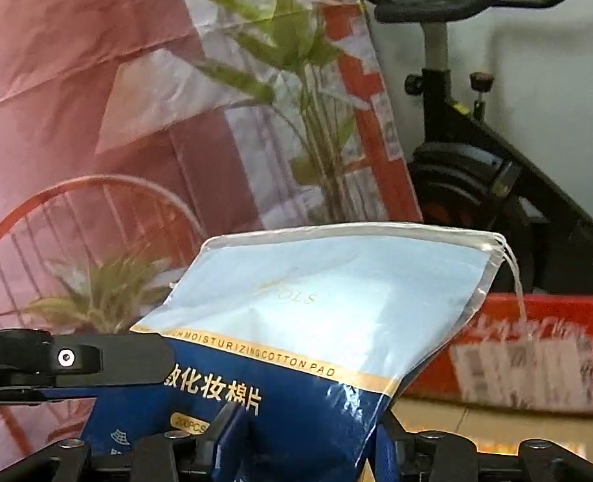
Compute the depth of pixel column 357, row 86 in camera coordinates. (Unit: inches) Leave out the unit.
37.3
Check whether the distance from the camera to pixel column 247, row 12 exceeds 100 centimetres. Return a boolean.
False
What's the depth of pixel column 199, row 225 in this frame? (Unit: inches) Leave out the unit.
29.9
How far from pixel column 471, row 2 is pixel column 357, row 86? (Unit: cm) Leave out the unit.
32.7
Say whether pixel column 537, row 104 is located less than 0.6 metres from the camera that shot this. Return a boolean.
False
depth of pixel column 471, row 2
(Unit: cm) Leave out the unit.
66.4
